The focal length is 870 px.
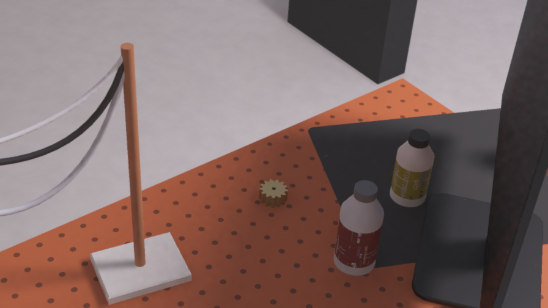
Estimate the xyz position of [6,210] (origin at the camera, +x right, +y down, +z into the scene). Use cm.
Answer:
(-31.1, 6.6, 100.8)

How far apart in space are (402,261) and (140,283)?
1.188ft

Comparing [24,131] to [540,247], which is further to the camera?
[540,247]

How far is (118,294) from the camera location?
1.113 m

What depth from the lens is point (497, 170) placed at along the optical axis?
1.169 m

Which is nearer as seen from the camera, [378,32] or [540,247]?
[540,247]

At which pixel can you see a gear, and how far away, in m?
(273, 193), 1.274 m

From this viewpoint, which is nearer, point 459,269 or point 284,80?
point 459,269

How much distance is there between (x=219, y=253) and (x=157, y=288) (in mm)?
108

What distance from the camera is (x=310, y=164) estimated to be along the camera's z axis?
1.362 meters

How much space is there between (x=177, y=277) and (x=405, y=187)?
36.4cm

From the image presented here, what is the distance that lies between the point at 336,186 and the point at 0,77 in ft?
5.663

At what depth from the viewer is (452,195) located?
1307 mm

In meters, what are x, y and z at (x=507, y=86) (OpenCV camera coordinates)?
(0.351, -0.102, 1.303)

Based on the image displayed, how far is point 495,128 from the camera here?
1463 mm

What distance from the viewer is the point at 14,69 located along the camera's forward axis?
277.0cm

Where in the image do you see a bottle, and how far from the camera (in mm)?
(359, 230), 1129 mm

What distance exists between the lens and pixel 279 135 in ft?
4.642

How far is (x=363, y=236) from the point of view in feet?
3.721
